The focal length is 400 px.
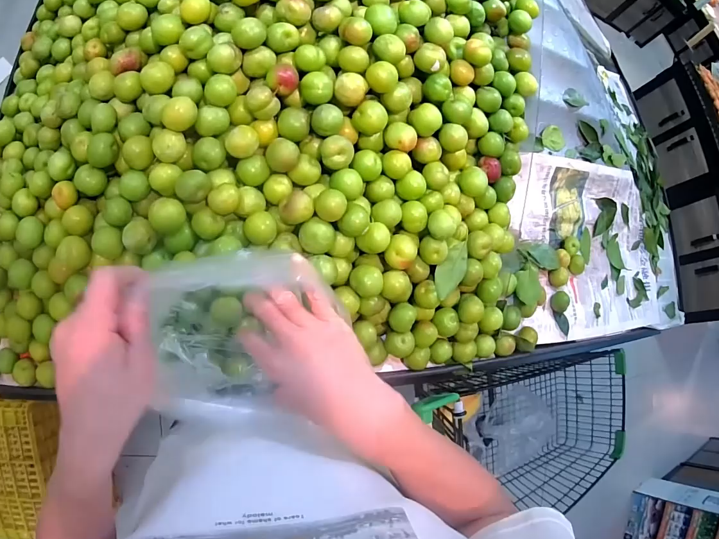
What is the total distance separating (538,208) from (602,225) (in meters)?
0.205

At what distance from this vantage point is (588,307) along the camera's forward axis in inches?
27.87

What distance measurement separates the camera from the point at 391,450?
306 mm

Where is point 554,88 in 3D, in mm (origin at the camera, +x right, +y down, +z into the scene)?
(385, -336, 630)

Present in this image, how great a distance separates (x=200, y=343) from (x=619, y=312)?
84.9cm

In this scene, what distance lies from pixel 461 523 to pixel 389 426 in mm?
142

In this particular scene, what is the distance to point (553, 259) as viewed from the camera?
690 mm

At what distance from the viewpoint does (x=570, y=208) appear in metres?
0.717

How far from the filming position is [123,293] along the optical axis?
225mm

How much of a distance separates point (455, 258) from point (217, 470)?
0.382m

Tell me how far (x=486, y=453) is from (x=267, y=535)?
1.194m

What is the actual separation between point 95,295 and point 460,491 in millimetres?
347

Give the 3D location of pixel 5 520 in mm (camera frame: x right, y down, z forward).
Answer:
(-836, 633, 528)

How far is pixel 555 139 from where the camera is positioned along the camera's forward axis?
666 millimetres

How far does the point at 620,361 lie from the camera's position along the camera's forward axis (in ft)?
3.380

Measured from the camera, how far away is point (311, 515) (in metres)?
0.236

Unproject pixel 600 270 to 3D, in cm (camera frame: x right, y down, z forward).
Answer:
(53.5, -0.7, 75.2)

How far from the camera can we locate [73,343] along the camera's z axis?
0.192 metres
